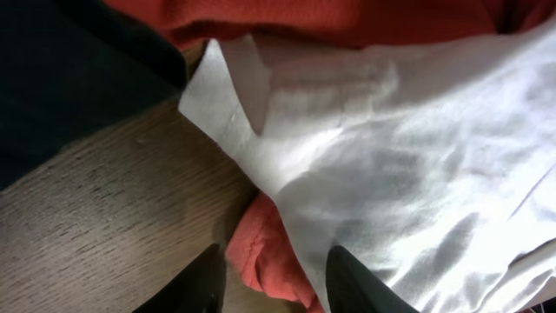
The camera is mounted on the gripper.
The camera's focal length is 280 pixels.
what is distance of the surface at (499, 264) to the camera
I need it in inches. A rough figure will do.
Approximately 6 in

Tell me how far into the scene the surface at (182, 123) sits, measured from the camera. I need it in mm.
Approximately 84 mm

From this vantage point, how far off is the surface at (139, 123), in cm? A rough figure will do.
Approximately 8 cm

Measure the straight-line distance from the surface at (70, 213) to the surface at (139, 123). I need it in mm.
Approximately 43 mm

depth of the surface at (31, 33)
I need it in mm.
Approximately 63 mm

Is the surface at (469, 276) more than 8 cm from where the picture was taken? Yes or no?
Yes

